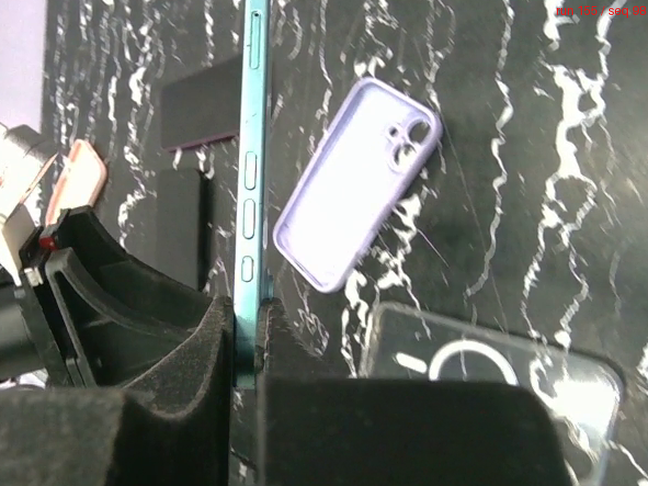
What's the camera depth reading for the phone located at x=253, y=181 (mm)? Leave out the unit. 133
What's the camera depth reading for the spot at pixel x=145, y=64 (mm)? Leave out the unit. 520
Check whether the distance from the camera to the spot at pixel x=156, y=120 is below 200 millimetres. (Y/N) N
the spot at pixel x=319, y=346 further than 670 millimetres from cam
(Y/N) N
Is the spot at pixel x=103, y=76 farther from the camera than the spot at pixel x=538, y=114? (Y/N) Y
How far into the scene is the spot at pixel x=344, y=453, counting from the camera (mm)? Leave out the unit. 31
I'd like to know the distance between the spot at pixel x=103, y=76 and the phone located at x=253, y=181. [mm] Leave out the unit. 544
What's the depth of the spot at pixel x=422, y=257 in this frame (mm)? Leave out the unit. 332
